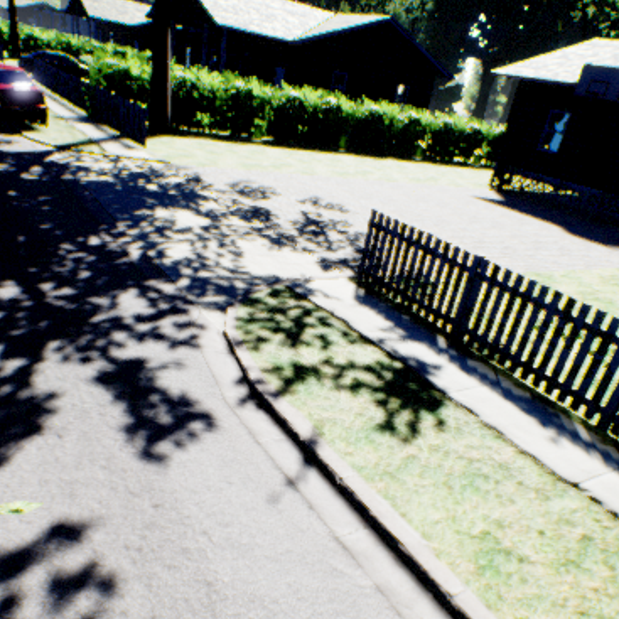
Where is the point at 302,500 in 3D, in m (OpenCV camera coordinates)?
(-0.06, 1.61, 4.32)

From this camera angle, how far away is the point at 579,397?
6.42 meters

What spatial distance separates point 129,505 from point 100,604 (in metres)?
0.91

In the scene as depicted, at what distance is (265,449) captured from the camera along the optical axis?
4891 millimetres

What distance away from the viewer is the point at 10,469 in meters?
4.10

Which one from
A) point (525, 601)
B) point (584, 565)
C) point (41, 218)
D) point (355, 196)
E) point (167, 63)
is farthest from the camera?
point (167, 63)

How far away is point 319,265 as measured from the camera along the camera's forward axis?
10486 mm

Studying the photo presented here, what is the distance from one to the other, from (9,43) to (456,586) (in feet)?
198

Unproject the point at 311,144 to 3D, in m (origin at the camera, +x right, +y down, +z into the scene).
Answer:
(0.09, -8.23, 29.71)

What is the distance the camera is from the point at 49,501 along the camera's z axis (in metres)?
3.85

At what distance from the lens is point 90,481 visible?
412 centimetres

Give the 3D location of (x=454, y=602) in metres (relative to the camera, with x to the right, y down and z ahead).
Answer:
(1.01, 2.03, 3.44)

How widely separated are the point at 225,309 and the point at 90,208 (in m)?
5.26

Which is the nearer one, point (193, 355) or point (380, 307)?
point (193, 355)

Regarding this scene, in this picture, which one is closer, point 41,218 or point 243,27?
point 41,218

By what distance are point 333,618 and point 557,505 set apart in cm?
249

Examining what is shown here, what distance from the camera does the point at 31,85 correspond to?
60.8ft

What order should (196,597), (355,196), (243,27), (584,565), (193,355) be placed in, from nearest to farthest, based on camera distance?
(196,597)
(584,565)
(193,355)
(355,196)
(243,27)

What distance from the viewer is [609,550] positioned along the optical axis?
4163mm

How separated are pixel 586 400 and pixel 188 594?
5.22 m

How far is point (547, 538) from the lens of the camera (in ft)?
13.7

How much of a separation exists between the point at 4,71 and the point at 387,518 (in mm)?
19628

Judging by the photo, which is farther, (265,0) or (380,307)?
(265,0)
